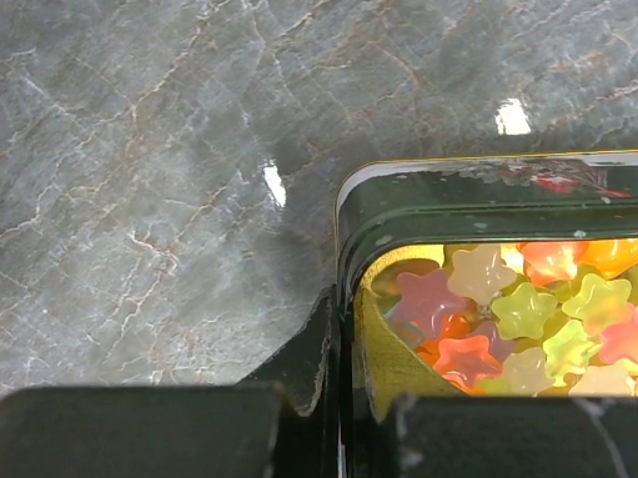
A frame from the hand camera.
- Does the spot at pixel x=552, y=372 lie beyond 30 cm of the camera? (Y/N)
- N
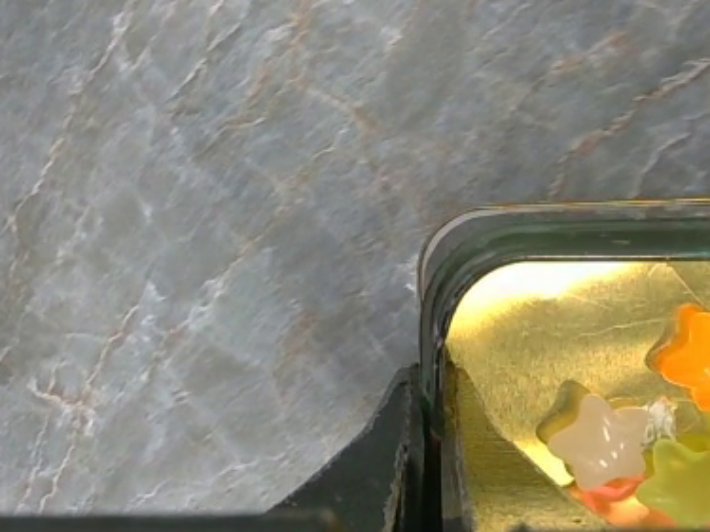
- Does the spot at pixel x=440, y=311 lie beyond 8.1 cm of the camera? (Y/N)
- Y
